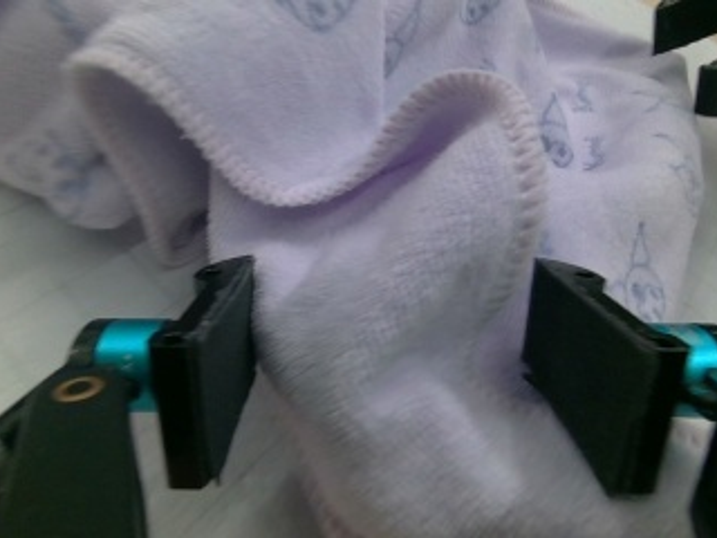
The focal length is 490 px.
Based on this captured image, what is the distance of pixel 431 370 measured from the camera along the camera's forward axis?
88mm

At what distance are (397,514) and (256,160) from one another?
0.231 ft

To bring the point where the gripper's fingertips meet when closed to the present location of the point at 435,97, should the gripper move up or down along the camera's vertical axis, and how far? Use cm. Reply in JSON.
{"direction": "up", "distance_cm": 3.9}

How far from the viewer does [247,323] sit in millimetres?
88

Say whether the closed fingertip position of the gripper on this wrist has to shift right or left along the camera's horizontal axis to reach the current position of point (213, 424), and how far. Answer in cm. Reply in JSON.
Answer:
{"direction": "left", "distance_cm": 2.8}

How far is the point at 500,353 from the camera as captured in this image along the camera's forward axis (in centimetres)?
9.5

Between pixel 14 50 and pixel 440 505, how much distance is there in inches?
5.23

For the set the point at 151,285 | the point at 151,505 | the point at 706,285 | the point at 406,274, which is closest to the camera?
the point at 406,274

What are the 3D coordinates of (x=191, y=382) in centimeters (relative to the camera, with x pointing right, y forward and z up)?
(-2.3, 6.7, -1.6)

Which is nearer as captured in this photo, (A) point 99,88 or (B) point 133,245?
(A) point 99,88

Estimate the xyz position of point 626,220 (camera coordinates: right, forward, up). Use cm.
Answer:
(7.8, 14.3, 1.4)

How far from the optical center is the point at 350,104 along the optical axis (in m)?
0.117

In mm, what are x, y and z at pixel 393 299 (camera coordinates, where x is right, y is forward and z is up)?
(6, 84, -5)

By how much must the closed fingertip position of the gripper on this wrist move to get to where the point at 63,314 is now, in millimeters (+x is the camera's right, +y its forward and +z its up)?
(-85, 13, -5)

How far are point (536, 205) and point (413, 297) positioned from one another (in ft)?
0.091

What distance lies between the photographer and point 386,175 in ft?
0.329

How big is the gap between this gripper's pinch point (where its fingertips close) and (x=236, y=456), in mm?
53

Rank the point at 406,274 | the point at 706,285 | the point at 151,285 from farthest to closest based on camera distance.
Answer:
the point at 706,285 → the point at 151,285 → the point at 406,274

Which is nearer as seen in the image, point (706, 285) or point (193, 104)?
point (193, 104)

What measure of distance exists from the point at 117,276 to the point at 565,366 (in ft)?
0.389

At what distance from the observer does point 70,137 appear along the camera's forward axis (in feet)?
0.391

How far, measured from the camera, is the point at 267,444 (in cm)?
12.1

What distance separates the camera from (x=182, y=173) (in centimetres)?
10.6

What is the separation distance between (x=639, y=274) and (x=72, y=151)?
0.152m

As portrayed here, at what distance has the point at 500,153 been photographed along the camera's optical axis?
3.44 inches

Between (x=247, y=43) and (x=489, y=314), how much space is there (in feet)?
0.230

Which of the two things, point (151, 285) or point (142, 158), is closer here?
point (142, 158)
